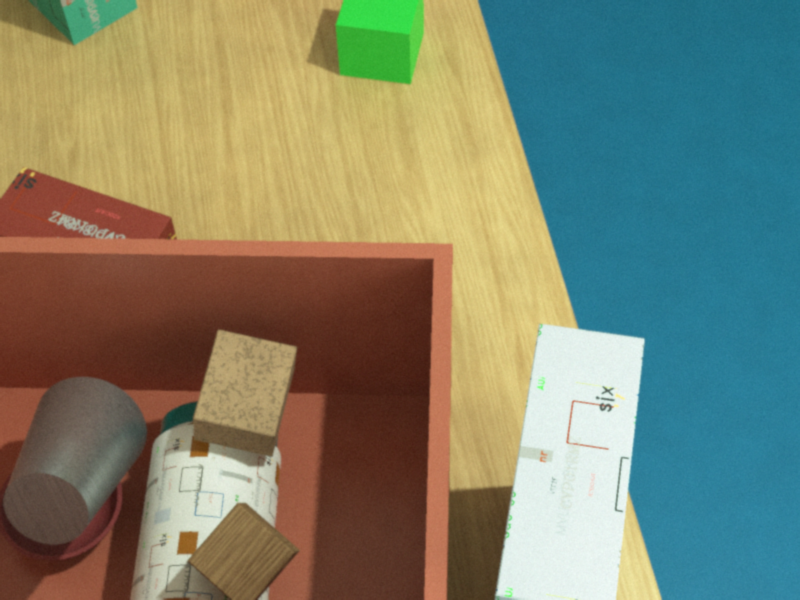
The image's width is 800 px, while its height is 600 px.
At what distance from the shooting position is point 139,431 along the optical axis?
3.001ft

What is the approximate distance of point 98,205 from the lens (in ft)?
3.285

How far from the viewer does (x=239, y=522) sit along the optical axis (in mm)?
804

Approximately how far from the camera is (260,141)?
1.133m

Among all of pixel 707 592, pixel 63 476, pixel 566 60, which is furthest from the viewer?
pixel 566 60

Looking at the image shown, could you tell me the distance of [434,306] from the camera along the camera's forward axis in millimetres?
839

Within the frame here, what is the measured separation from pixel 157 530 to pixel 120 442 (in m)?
0.064

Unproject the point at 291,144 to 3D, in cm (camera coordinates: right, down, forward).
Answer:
(-8.6, -12.4, 113.1)

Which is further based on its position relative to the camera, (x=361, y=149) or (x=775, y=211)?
(x=775, y=211)

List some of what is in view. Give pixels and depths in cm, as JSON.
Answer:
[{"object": "cube", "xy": [380, 38], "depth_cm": 112.4}, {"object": "box", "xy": [244, 393], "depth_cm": 86.7}]

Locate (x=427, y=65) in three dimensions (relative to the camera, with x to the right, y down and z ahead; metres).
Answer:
(0.023, -0.194, 1.174)

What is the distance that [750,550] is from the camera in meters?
1.702

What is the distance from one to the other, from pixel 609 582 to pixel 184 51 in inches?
26.02

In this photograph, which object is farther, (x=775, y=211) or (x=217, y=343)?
(x=775, y=211)

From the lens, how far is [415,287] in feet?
2.902

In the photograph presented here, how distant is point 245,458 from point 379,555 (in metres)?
0.116

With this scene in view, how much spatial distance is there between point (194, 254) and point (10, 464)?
0.751 ft

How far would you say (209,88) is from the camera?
45.90 inches
